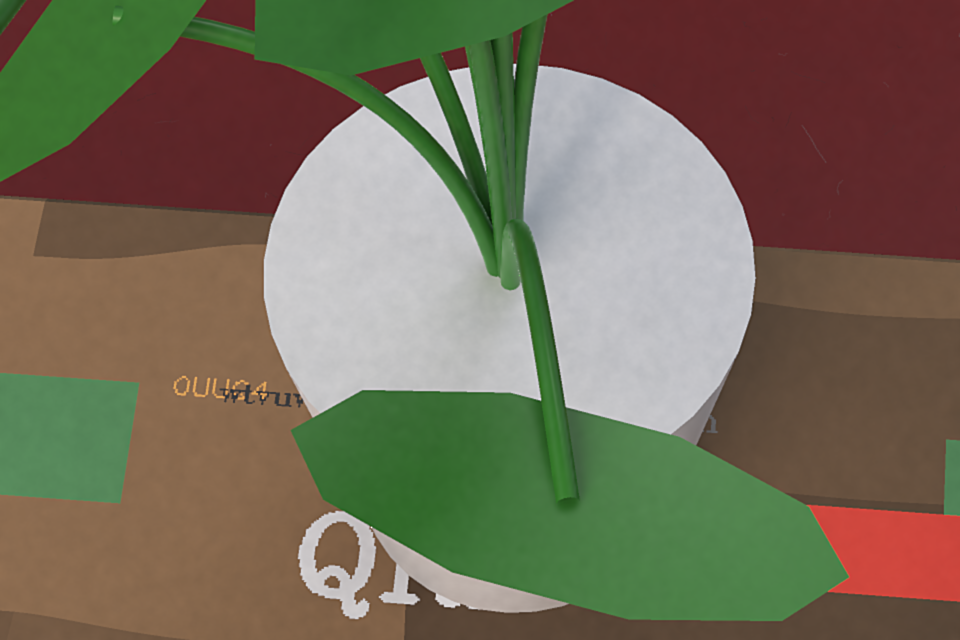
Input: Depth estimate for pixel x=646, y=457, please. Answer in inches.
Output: 23.3 in
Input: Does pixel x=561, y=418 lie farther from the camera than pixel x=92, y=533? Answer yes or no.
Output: no
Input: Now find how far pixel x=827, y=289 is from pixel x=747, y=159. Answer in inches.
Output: 39.6 in
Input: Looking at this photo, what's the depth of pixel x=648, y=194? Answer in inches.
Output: 28.0 in
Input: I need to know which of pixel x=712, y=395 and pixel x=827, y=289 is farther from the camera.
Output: pixel x=827, y=289
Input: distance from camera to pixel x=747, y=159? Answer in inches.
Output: 70.8 in
